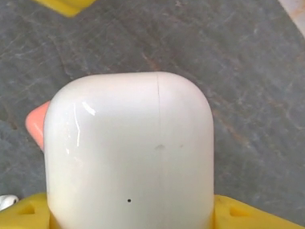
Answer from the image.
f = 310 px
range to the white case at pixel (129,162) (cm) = 7.6
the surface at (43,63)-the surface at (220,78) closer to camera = surface at (43,63)
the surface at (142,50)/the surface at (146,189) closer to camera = surface at (146,189)
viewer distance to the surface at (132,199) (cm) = 7.7
